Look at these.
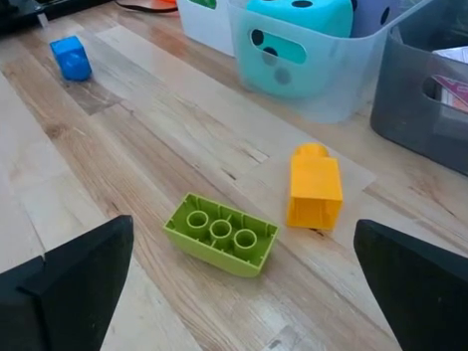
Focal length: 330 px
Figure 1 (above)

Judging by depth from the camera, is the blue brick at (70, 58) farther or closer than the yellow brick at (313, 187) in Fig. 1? farther
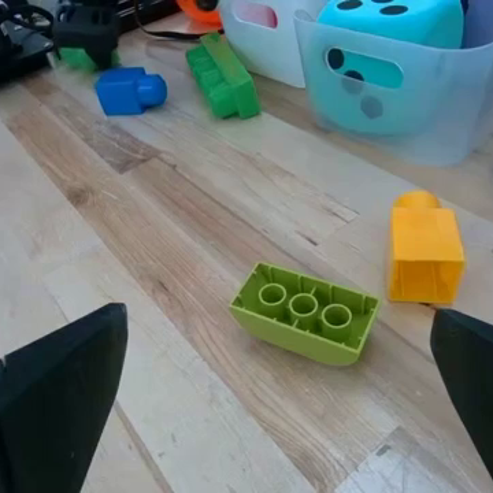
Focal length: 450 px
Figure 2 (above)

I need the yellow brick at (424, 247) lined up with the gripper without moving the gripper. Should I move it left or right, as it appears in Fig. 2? left
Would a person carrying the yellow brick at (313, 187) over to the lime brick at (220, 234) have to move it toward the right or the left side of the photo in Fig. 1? left
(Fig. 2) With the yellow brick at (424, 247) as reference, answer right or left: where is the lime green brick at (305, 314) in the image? left
